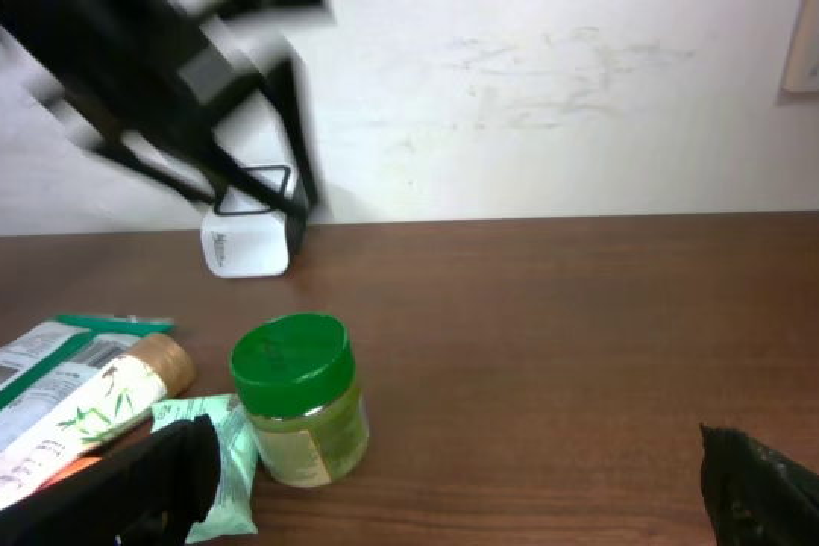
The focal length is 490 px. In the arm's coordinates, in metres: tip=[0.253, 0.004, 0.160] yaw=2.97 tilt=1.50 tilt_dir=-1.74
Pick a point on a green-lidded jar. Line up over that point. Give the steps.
Green-lidded jar: at (293, 364)
Going straight down, the gripper lands: below the image
Error right in the image ≈ -0.092 m
Error up in the image ≈ 0.142 m
Image right, in the arm's axes = (cos(yaw), sin(yaw)) = (cos(2.97), sin(2.97)) = (-0.985, 0.171)
Image up, in the arm's axes = (-sin(yaw), cos(yaw)) = (-0.171, -0.985)
Move = error right * image right + error up * image up = -0.092 * (-0.985, 0.171) + 0.142 * (-0.171, -0.985) = (0.066, -0.156) m
Target = tip + move = (0.253, 0.004) + (0.066, -0.156) = (0.319, -0.152) m
Distance to move = sqrt(0.066^2 + (-0.156)^2) = 0.169 m
Lined up before the move (within 0.02 m)? 0.169 >= 0.02, so no
